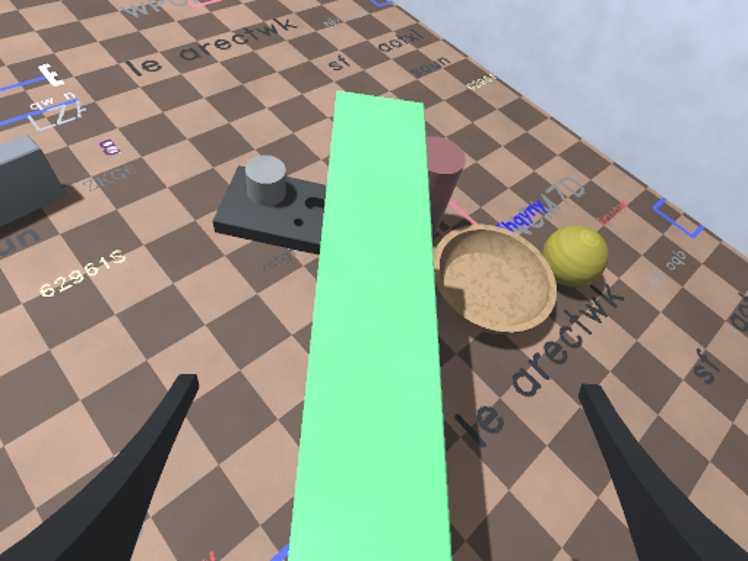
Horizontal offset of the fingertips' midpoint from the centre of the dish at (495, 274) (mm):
153
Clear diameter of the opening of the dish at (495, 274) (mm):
70
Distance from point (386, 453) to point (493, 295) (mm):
200
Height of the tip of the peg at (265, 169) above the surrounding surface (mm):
20
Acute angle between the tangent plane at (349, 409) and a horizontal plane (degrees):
0
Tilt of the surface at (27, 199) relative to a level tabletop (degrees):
90
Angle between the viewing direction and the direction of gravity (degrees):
34
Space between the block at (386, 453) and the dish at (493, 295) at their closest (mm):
32
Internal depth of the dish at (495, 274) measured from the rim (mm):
16
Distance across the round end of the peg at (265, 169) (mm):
24
